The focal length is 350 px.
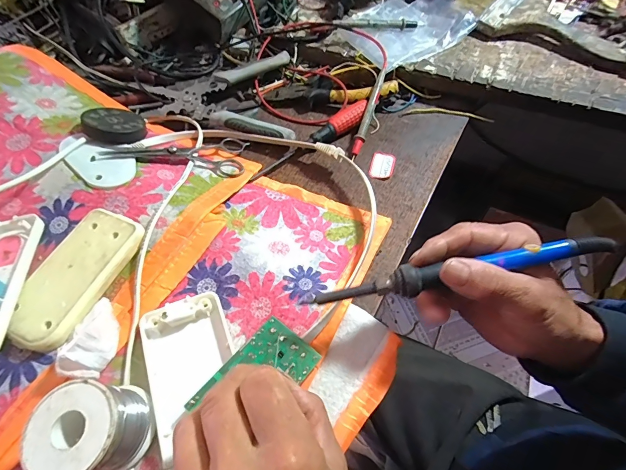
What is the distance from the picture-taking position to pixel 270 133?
0.40m

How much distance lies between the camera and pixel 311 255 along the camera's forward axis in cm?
31.2

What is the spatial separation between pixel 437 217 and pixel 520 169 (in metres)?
0.31

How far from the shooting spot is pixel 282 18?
0.50 m

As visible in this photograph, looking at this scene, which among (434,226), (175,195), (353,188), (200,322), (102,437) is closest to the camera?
(102,437)

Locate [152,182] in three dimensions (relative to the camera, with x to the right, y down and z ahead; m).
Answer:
(-0.154, -0.050, 0.339)

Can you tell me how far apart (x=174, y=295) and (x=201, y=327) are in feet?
0.12

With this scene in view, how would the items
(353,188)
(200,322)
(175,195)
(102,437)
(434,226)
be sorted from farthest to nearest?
(434,226), (353,188), (175,195), (200,322), (102,437)

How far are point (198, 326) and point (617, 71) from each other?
515 millimetres

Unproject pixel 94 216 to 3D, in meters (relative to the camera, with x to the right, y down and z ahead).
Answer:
(-0.186, -0.016, 0.301)

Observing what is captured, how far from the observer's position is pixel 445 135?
41.1 cm

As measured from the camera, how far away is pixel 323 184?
1.231ft

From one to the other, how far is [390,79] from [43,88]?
1.300ft

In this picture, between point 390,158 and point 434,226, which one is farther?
point 434,226

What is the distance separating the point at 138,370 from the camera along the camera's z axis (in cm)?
25.7

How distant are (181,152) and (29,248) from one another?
0.512 feet

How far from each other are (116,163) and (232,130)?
12.5 cm

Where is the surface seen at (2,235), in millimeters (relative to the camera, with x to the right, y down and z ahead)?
(-267, 1, 305)

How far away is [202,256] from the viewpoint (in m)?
0.30

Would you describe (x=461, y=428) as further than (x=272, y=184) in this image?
Yes

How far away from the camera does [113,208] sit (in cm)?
32.0

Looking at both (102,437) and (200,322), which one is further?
(200,322)

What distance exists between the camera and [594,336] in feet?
0.81
